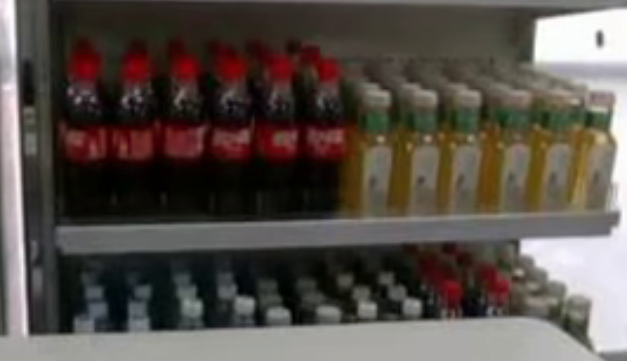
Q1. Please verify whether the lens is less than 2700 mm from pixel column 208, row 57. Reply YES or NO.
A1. YES

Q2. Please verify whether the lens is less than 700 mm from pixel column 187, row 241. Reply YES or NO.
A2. NO

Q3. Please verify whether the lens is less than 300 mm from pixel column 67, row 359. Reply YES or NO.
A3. NO

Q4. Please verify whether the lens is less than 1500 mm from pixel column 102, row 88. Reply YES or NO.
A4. YES

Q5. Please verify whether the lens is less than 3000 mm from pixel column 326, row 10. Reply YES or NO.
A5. YES

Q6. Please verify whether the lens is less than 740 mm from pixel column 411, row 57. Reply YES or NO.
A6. NO

